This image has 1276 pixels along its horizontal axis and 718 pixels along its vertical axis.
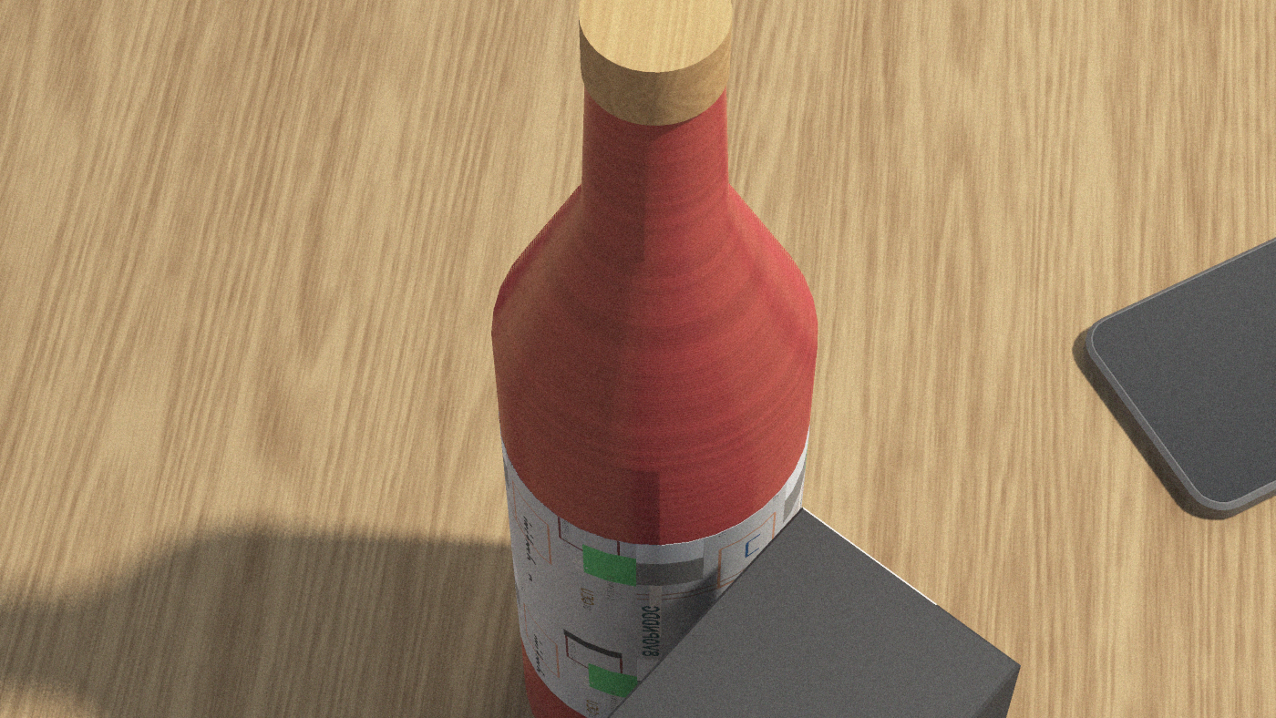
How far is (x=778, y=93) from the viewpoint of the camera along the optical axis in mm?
876

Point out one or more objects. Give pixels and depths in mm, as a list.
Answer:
- bottle (646,368): 570 mm

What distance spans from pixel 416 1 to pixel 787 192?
0.149m

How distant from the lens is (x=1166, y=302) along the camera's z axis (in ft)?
2.694

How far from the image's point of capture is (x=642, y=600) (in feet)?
2.105

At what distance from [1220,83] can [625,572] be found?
13.71 inches

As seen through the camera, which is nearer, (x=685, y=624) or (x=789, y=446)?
(x=789, y=446)

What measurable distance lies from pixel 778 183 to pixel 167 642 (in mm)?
248

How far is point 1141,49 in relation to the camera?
885mm

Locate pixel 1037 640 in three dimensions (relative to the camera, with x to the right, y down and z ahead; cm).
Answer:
(11.8, 8.3, 76.9)

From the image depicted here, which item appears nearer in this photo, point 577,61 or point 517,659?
point 517,659

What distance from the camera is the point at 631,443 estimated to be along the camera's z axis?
1.911 feet

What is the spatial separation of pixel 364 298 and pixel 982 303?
7.76 inches

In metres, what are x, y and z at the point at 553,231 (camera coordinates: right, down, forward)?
(-0.019, -0.028, 0.577)

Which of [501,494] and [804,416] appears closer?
[804,416]

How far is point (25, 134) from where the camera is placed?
868mm

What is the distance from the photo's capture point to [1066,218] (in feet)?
2.783

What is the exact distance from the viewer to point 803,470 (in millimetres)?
644
